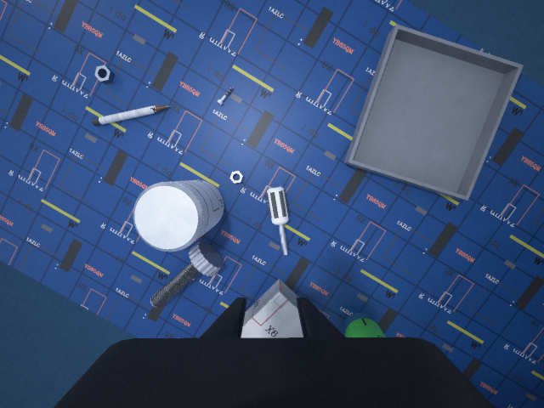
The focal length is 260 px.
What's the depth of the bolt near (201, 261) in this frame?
33.2 centimeters
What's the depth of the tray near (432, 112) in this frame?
34.6 centimeters
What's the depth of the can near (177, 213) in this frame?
26.2 centimeters
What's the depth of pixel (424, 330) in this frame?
38.4 centimeters
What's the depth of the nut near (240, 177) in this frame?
35.7 centimeters
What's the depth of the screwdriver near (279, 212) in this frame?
34.5 centimeters
